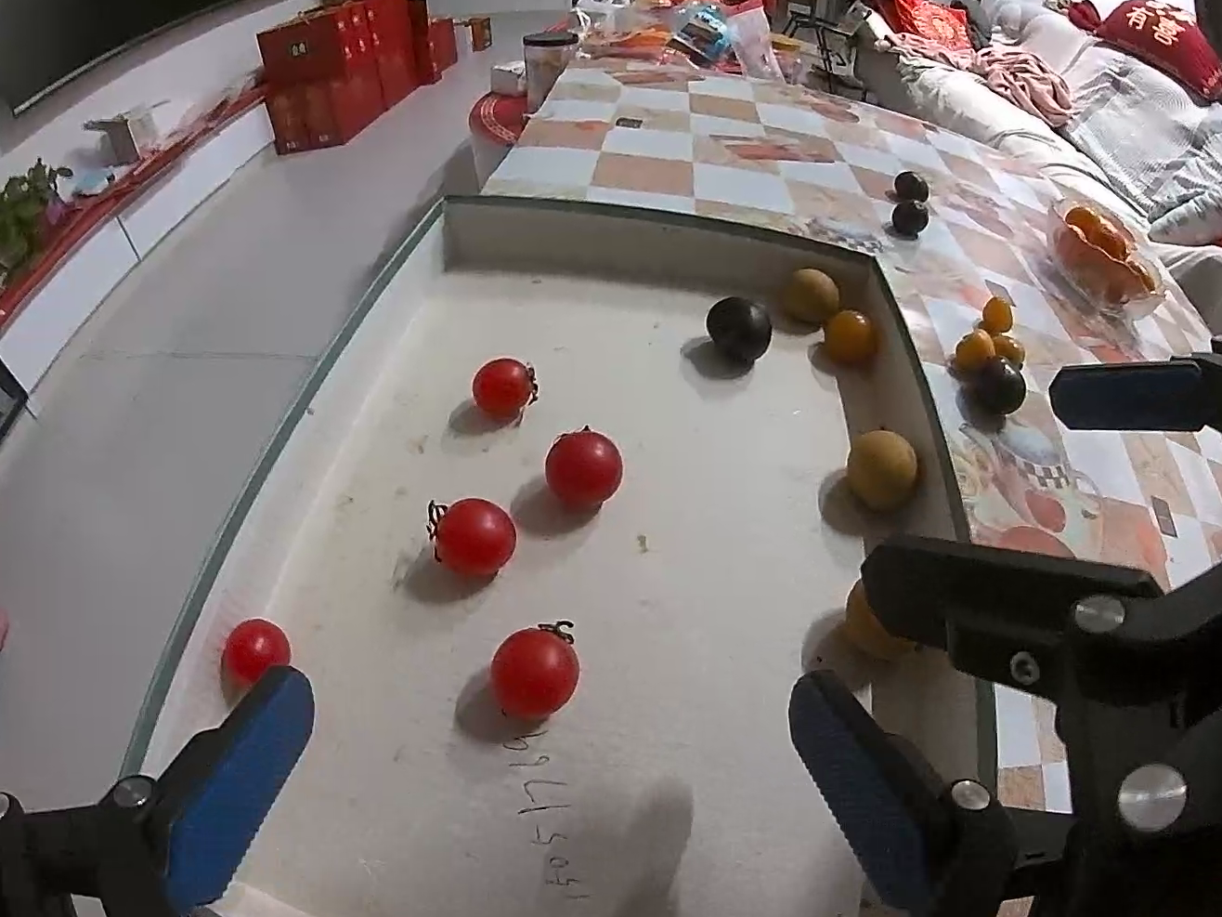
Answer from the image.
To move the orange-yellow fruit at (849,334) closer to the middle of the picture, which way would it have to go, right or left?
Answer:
left
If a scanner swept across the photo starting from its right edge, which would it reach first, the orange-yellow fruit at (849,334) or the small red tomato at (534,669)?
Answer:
the orange-yellow fruit
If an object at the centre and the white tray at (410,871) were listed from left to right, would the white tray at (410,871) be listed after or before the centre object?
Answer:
before
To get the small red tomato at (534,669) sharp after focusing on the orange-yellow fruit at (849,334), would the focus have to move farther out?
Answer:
no
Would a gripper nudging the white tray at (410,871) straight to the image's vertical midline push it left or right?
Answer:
right
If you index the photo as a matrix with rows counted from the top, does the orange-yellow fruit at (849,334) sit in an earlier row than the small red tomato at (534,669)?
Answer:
yes
